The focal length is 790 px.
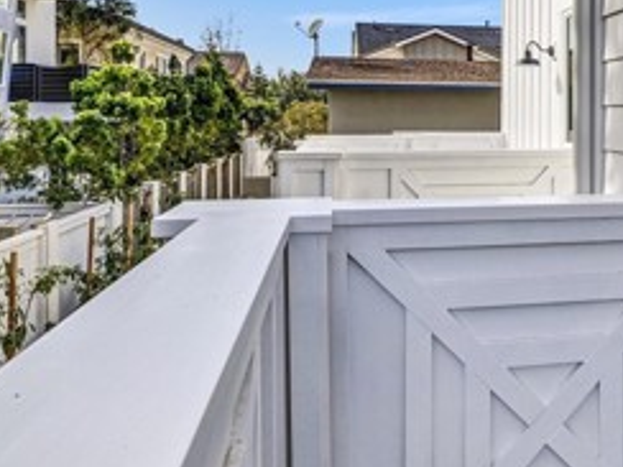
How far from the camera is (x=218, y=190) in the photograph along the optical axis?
1138cm

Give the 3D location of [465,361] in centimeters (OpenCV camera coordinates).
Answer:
(42, 34, 215)

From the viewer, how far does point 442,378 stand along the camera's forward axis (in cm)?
217

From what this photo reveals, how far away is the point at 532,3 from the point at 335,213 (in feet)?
19.5

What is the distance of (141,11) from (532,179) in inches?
871

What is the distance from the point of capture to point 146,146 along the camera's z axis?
9118 millimetres

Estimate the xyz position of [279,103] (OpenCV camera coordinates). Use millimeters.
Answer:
(-658, -3001, 18471)

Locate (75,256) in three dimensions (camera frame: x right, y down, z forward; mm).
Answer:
(-1870, 138, 7297)

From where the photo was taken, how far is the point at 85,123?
333 inches

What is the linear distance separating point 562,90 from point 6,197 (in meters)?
5.46

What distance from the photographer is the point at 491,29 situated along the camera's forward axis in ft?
98.8

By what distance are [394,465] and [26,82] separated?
612 inches

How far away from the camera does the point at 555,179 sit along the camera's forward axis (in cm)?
496

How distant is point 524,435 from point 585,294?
0.41m

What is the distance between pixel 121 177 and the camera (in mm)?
8650

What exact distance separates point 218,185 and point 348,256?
30.9ft

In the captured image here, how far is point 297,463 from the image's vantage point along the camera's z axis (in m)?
2.11

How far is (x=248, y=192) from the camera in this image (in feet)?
41.1
